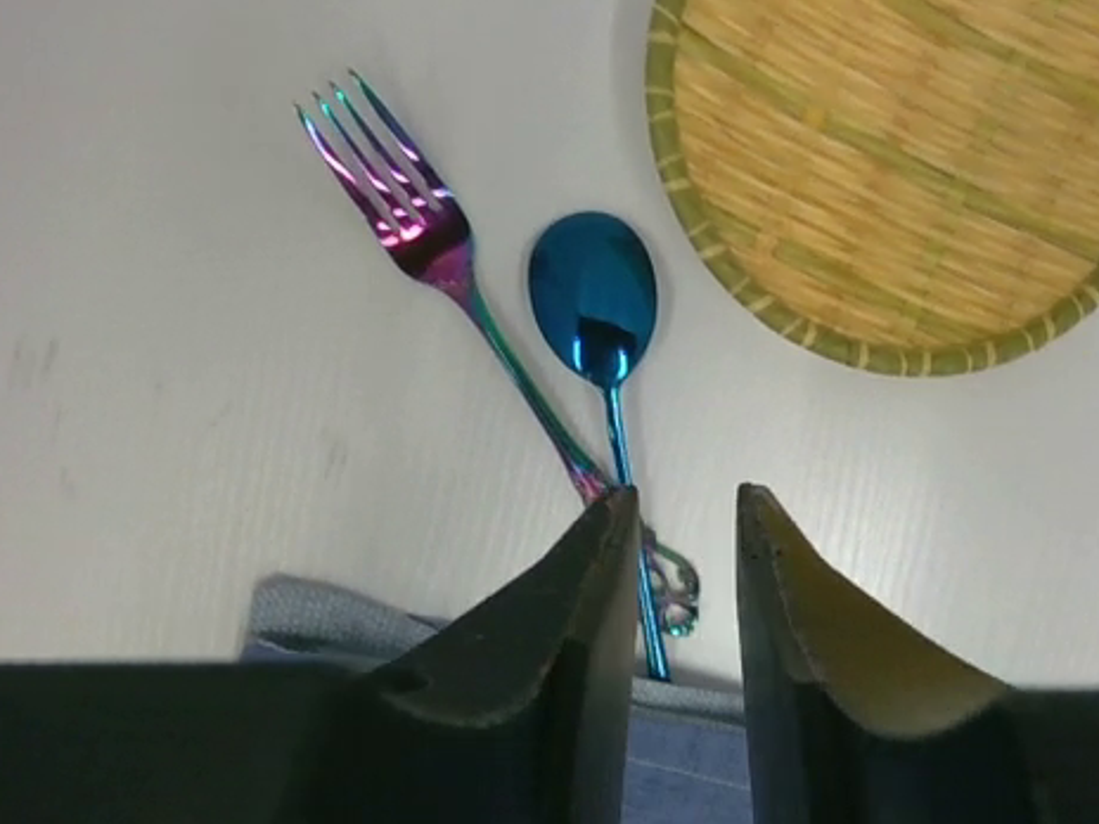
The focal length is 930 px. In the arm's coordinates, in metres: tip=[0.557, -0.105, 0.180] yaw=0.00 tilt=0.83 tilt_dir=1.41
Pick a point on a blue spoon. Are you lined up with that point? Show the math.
Blue spoon: at (588, 264)
Going straight down, the gripper lands at: (607, 425)
Offset right in the picture ≈ -0.005 m
Offset up in the picture ≈ 0.052 m
Picture right, in the arm's axes = (cos(yaw), sin(yaw)) = (cos(0.00), sin(0.00)) = (1.000, 0.000)
Picture up, in the arm's axes = (-sin(yaw), cos(yaw)) = (0.000, 1.000)
Move = offset right * picture right + offset up * picture up = -0.005 * (1.000, 0.000) + 0.052 * (0.000, 1.000) = (-0.005, 0.052) m
New position = tip + move = (0.557, -0.105) + (-0.005, 0.052) = (0.552, -0.053) m
Distance to move = sqrt((-0.005)^2 + 0.052^2) = 0.052 m
Lined up (within 0.02 m)? 0.052 >= 0.02, so no
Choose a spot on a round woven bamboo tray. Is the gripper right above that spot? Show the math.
Round woven bamboo tray: at (920, 58)
Going straight down, the gripper lands at: (607, 425)
Offset right in the picture ≈ 0.102 m
Offset up in the picture ≈ 0.119 m
Picture right, in the arm's axes = (cos(yaw), sin(yaw)) = (cos(0.00), sin(0.00)) = (1.000, 0.000)
Picture up, in the arm's axes = (-sin(yaw), cos(yaw)) = (0.000, 1.000)
Move = offset right * picture right + offset up * picture up = 0.102 * (1.000, 0.000) + 0.119 * (0.000, 1.000) = (0.102, 0.119) m
New position = tip + move = (0.557, -0.105) + (0.102, 0.119) = (0.659, 0.014) m
Distance to move = sqrt(0.102^2 + 0.119^2) = 0.157 m
Lined up (within 0.02 m)? 0.157 >= 0.02, so no
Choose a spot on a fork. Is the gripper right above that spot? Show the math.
Fork: at (399, 192)
Going straight down, the gripper lands at: (607, 425)
Offset right in the picture ≈ -0.064 m
Offset up in the picture ≈ 0.074 m
Picture right, in the arm's axes = (cos(yaw), sin(yaw)) = (cos(0.00), sin(0.00)) = (1.000, 0.000)
Picture up, in the arm's axes = (-sin(yaw), cos(yaw)) = (0.000, 1.000)
Move = offset right * picture right + offset up * picture up = -0.064 * (1.000, 0.000) + 0.074 * (0.000, 1.000) = (-0.064, 0.074) m
New position = tip + move = (0.557, -0.105) + (-0.064, 0.074) = (0.493, -0.031) m
Distance to move = sqrt((-0.064)^2 + 0.074^2) = 0.098 m
Lined up (within 0.02 m)? 0.098 >= 0.02, so no
